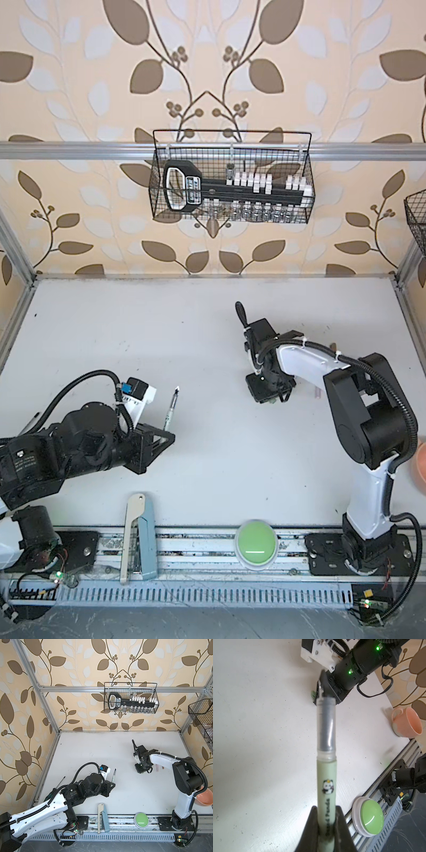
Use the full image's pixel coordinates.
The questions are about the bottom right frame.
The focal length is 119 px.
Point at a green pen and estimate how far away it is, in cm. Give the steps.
Location: (326, 786)
Edges: (316, 761), (336, 761)
Span in the image = 336 - 316 = 20 px
Physical span ~ 1.1 cm
Distance from the camera = focal length * physical span / span in the image = 119 * 1.1 / 20 = 6.5 cm
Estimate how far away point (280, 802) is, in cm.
23.2
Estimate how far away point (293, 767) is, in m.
0.263
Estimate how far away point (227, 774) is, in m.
0.203
